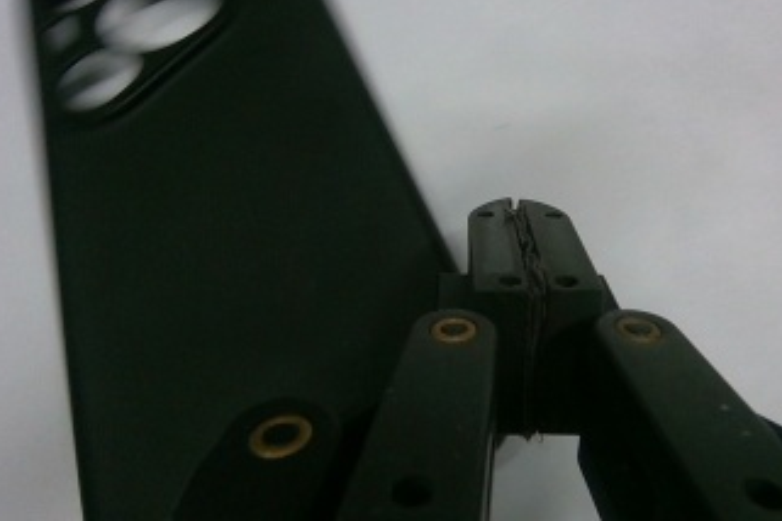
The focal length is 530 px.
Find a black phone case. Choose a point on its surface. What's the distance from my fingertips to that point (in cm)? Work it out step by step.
Where the fingertips would meet: pixel (510, 264), depth ≈ 11.4 cm
Black phone case: pixel (252, 254), depth ≈ 10.4 cm
Forward = object depth − fingertip depth = 10.4 − 11.4 = -1.0 cm
Right of the fingertips ≈ -5.1 cm
Down from the fingertips ≈ -0.2 cm
Straight-line distance = √(forward² + right² + down²) = √((-1.0)² + (-5.1)² + (-0.2)²) = 5.2 cm
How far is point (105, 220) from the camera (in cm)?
10.6
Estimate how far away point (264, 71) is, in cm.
13.2
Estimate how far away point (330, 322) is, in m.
0.10
